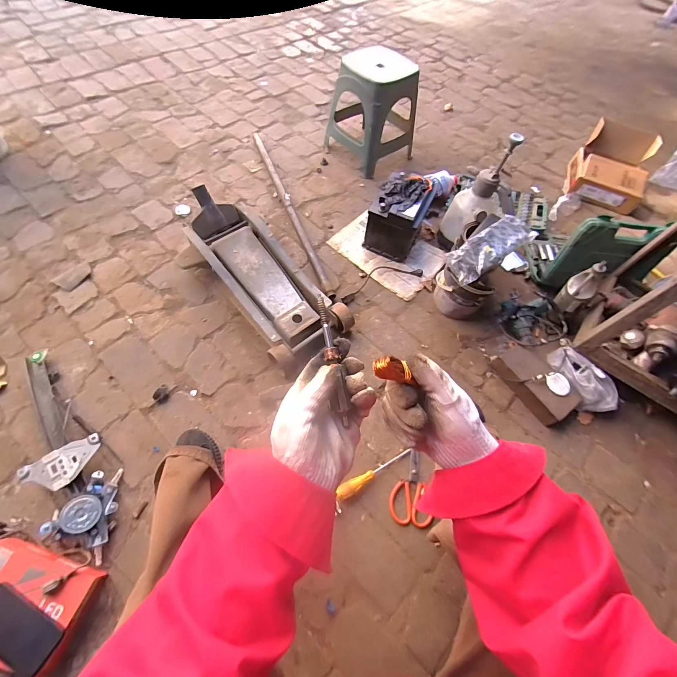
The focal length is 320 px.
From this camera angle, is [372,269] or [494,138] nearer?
[372,269]

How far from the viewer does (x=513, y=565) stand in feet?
0.991

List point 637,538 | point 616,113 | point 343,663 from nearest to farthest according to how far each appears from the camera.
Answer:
point 343,663 < point 637,538 < point 616,113

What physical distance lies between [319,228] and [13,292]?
0.963m

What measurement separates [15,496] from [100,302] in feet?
1.732

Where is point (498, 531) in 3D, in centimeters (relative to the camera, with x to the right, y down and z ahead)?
(15.2, 18.3, 30.5)

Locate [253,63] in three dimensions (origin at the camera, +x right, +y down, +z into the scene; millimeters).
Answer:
(-430, -1383, 1617)

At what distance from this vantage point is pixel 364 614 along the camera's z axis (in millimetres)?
674

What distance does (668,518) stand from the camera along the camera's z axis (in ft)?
2.726

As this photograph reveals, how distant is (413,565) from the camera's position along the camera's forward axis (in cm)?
70.1

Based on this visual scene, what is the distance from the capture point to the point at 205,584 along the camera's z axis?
255 millimetres

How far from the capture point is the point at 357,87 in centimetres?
111.3

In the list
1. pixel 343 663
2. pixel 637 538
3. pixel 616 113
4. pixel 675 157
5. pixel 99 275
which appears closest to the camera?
pixel 343 663

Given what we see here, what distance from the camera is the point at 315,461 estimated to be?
285 millimetres

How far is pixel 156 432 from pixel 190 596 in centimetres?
65.8

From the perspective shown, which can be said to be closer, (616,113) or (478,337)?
(478,337)

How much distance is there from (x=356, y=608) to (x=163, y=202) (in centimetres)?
137.5

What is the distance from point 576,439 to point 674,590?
1.208 feet

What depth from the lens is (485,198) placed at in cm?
102.1

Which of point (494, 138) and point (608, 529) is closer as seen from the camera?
point (608, 529)

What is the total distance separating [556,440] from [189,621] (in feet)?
3.206

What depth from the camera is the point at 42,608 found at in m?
0.582

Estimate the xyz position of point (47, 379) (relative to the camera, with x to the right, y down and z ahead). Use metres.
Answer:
(-0.743, 0.105, 0.821)
